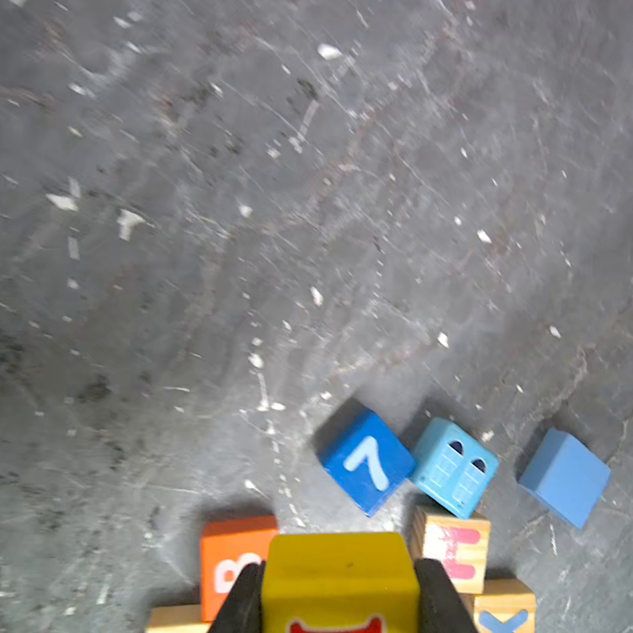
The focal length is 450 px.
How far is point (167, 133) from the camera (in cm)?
18.0
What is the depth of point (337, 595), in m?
0.08
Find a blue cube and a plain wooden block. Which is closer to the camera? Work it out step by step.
Blue cube: pixel (458, 467), depth ≈ 18.5 cm
Plain wooden block: pixel (177, 629), depth ≈ 16.5 cm
Compare the depths: 16.5 < 18.5
Closer to the camera: plain wooden block
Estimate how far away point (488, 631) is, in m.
0.19
